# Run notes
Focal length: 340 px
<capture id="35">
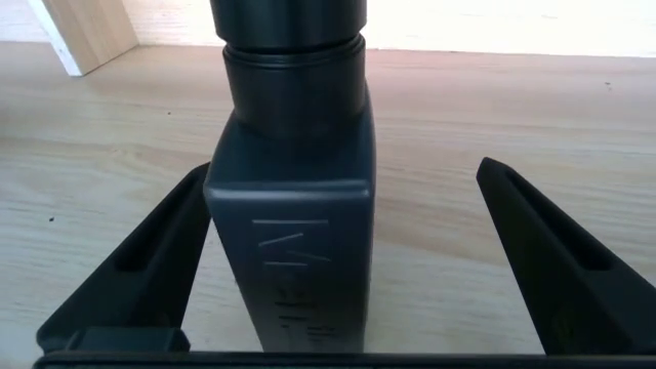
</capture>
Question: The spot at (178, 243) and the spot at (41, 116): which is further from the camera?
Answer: The spot at (41, 116)

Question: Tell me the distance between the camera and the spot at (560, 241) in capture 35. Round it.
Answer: 8 cm

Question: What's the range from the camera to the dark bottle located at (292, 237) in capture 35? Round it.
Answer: 8 cm

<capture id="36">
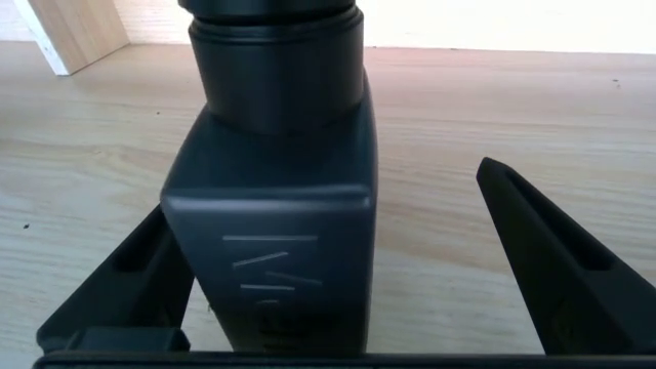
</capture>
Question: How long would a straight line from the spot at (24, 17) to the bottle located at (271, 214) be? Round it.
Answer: 46 cm

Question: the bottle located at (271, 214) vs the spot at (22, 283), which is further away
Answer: The spot at (22, 283)

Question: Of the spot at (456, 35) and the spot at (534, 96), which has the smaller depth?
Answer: The spot at (534, 96)

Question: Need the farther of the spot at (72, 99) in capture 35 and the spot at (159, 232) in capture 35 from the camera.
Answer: The spot at (72, 99) in capture 35

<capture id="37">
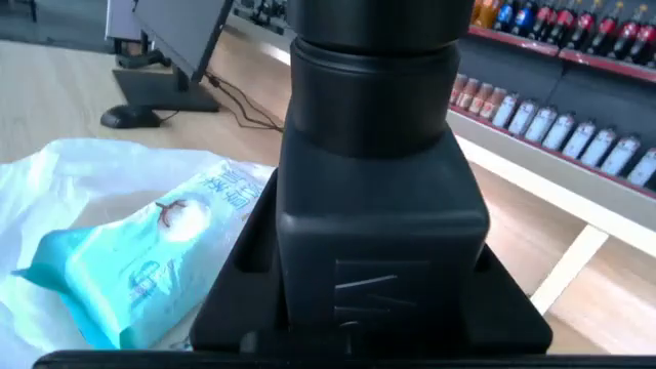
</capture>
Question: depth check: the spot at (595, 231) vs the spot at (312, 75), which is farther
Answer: The spot at (595, 231)

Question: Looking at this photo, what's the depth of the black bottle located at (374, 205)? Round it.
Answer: 6 cm

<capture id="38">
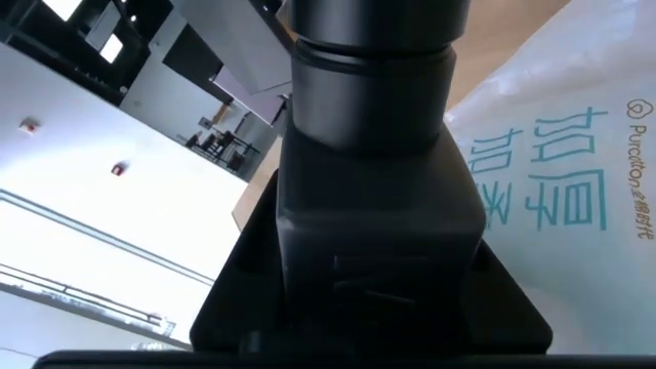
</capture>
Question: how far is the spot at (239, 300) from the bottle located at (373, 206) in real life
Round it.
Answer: 4 cm

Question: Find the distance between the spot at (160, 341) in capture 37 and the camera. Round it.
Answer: 26 cm

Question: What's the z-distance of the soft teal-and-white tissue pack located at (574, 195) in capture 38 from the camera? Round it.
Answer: 12 cm

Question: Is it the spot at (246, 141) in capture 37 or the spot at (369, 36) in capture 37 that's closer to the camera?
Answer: The spot at (369, 36) in capture 37

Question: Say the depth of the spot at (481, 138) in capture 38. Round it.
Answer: 17 cm

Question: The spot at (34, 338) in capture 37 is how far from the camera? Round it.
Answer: 24 cm

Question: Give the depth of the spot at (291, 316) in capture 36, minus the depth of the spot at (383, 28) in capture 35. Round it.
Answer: -30 cm

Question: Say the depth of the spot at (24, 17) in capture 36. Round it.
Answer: 35 cm

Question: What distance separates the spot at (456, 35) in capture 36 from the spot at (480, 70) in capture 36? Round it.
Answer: 6 cm

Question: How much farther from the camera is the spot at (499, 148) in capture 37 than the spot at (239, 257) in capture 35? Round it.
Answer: 32 cm

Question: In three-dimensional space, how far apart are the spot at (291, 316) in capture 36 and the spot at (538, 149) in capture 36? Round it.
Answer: 22 cm

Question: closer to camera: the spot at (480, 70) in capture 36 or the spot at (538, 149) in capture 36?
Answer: The spot at (538, 149) in capture 36

